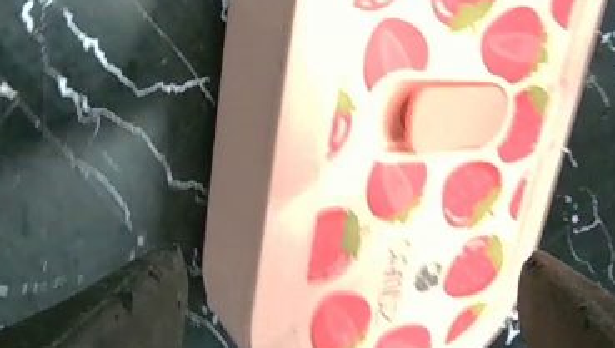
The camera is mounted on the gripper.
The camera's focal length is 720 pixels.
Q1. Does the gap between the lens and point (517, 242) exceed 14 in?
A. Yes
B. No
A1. B.

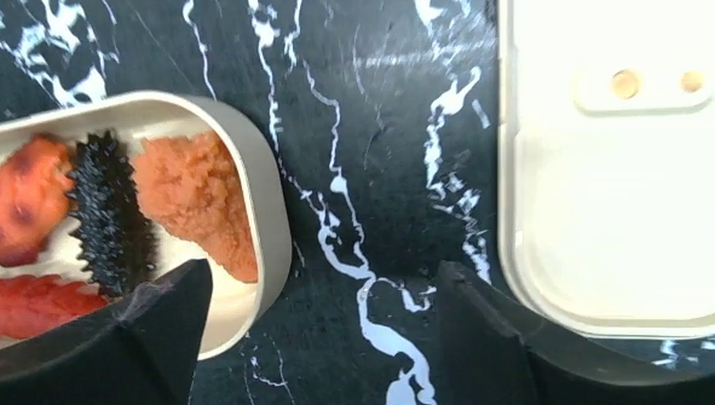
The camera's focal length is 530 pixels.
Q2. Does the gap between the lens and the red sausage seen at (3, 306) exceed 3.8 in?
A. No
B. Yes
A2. B.

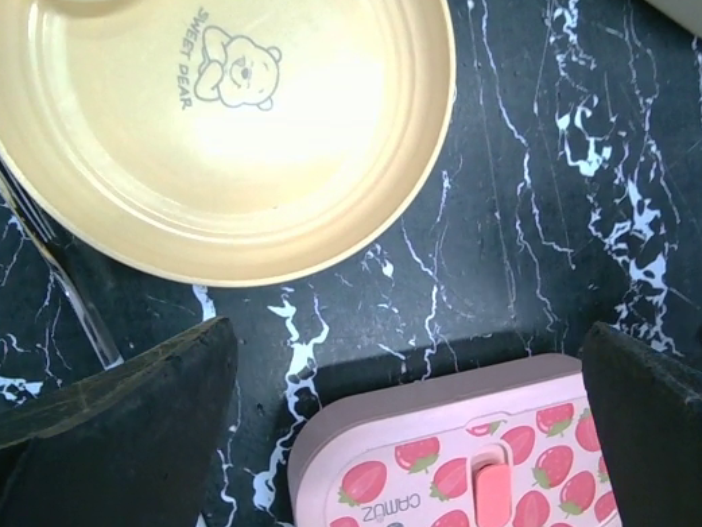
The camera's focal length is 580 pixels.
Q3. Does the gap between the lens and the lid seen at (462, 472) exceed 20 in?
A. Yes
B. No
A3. B.

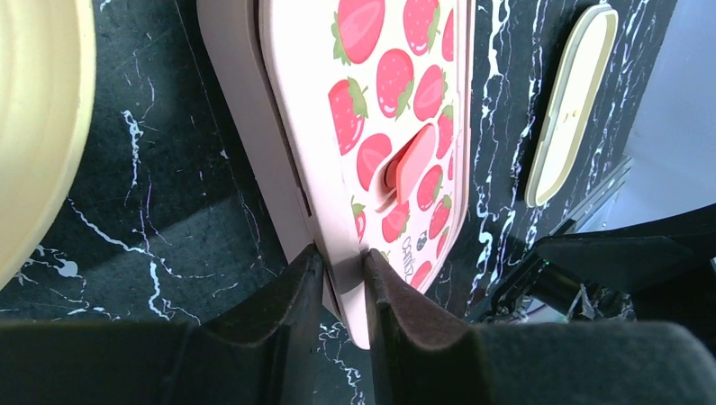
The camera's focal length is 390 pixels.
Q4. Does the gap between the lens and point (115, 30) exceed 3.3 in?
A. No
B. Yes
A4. B.

